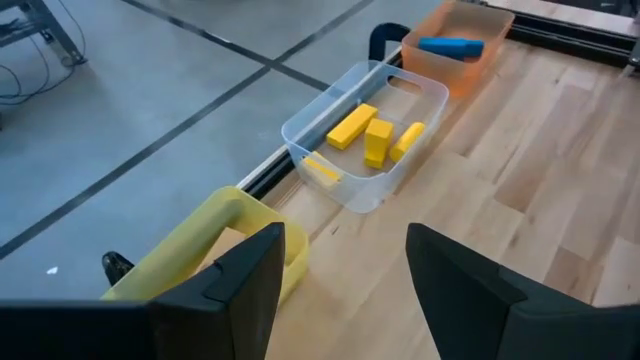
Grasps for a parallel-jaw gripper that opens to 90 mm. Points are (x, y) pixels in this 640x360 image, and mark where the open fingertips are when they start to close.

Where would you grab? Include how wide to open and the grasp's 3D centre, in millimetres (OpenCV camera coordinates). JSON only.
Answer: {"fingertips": [[391, 159], [418, 176]], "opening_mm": 43, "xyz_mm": [104, -19, 406]}

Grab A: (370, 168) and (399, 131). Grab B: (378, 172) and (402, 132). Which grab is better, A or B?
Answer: A

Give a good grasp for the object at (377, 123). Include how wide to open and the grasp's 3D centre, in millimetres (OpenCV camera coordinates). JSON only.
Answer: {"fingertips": [[359, 143], [395, 153]], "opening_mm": 52, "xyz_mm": [75, -48, 442]}

